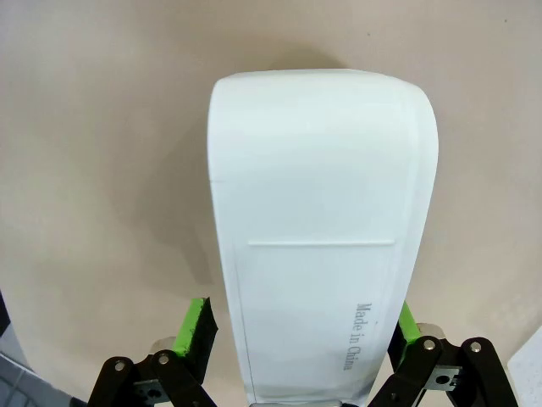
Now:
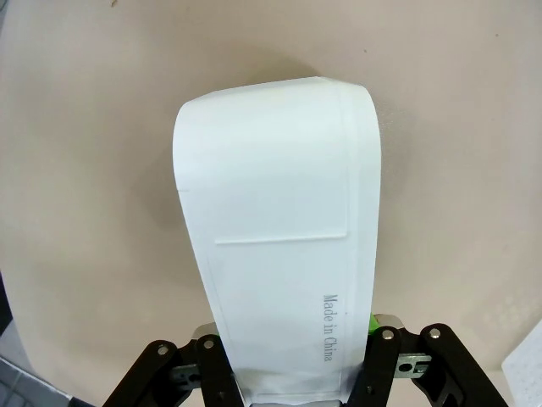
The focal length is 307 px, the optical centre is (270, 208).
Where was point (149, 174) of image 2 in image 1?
[141, 167]
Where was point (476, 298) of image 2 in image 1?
[483, 295]
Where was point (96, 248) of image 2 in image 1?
[89, 245]
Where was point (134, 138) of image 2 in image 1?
[125, 129]
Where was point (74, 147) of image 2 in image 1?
[64, 140]
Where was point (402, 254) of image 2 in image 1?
hidden
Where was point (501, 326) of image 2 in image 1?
[508, 324]
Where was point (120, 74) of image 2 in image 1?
[111, 62]
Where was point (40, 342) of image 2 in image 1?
[36, 342]
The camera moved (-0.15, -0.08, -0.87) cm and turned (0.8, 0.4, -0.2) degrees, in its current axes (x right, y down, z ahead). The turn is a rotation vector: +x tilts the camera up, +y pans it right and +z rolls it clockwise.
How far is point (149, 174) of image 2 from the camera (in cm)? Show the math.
Match in image 1: (141, 167)
Lens distortion: too large to triangulate
Estimated depth ≈ 14.3 cm
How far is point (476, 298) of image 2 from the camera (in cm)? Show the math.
Match in image 1: (483, 295)
Lens distortion: too large to triangulate
Estimated depth ≈ 18.5 cm
